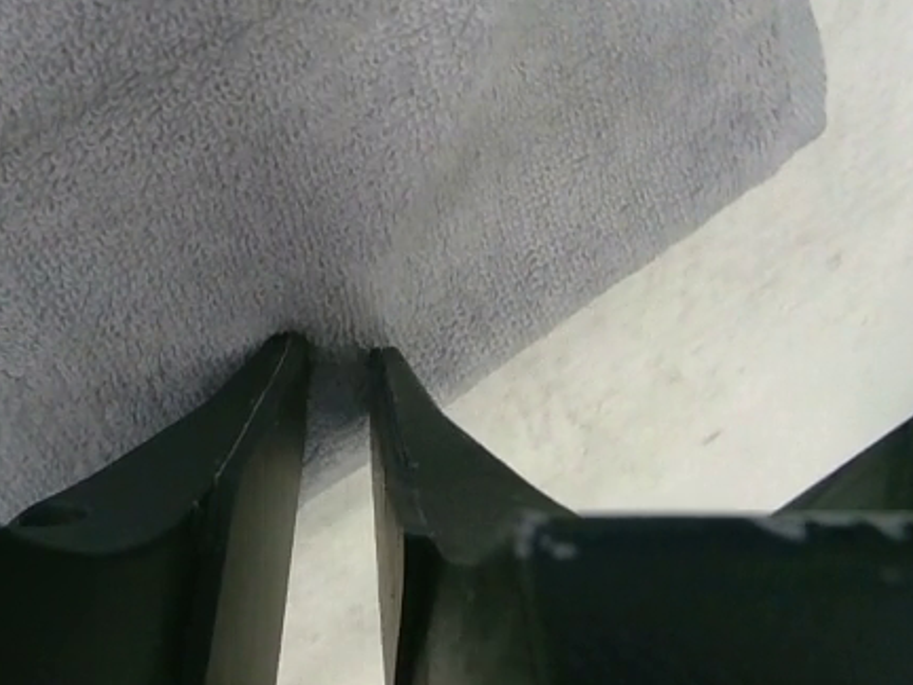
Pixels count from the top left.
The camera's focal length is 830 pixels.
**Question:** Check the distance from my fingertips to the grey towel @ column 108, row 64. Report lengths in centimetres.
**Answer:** 6.3 cm

